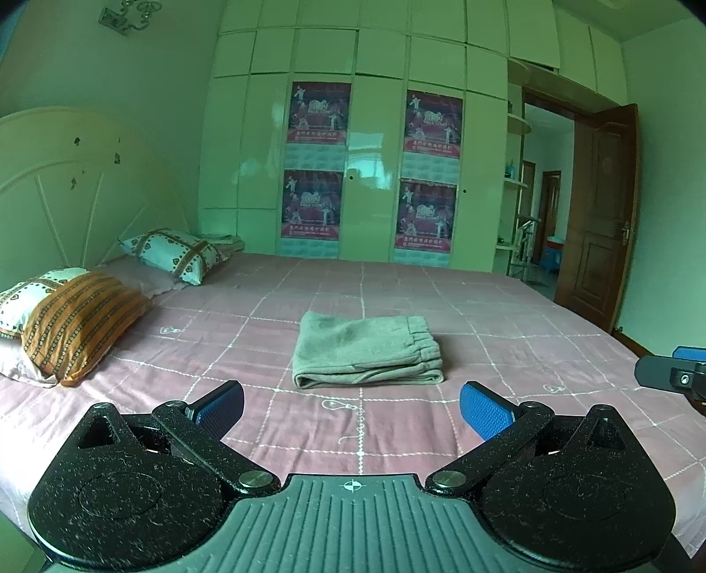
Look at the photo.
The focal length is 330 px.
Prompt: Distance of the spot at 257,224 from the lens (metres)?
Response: approx. 2.140 metres

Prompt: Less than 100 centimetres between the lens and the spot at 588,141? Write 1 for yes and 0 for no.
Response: 0

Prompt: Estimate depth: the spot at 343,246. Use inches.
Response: approx. 86.5 inches

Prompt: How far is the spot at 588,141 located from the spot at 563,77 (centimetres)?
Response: approx. 80.2 centimetres

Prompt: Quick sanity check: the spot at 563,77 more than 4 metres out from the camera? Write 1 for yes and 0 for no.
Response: 0

